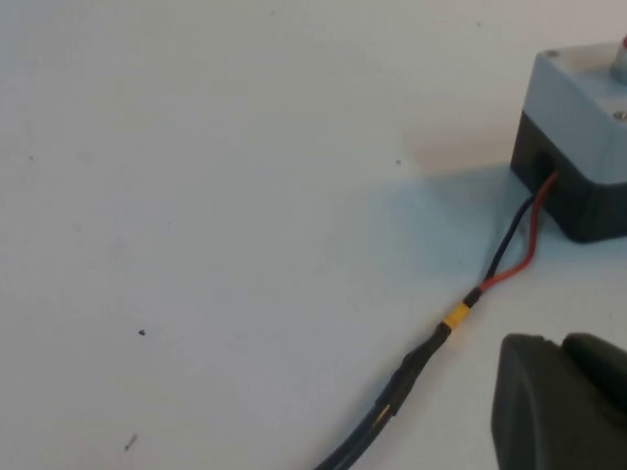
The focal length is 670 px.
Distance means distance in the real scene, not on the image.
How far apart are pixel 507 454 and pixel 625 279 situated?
217 mm

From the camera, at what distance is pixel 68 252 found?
1.070 ft

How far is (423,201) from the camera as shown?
346 mm

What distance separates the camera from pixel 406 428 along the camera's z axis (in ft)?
0.80

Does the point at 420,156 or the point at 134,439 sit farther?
the point at 420,156

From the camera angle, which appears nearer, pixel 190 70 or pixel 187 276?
pixel 187 276

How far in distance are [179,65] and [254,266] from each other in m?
0.22

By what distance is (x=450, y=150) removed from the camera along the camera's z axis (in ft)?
1.25

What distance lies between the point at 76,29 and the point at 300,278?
0.34 metres

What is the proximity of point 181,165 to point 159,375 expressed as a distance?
0.15 metres

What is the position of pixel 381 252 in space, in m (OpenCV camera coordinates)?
(0.032, 0.008, 0.318)

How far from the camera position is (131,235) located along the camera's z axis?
33.4cm

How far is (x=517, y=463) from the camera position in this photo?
104 millimetres

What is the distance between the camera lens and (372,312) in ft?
0.95

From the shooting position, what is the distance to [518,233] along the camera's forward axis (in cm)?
32.5

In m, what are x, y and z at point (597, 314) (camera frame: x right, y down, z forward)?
(0.119, 0.033, 0.283)

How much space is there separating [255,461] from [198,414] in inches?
1.20

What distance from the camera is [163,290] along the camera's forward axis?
0.994ft

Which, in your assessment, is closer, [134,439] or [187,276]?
[134,439]

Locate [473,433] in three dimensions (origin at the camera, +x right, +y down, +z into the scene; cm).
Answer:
(5.8, 7.1, 24.2)

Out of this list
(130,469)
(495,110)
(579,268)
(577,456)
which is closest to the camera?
(577,456)

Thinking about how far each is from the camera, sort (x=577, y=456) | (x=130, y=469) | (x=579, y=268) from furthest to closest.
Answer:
1. (x=579, y=268)
2. (x=130, y=469)
3. (x=577, y=456)

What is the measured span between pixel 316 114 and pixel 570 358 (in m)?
0.33
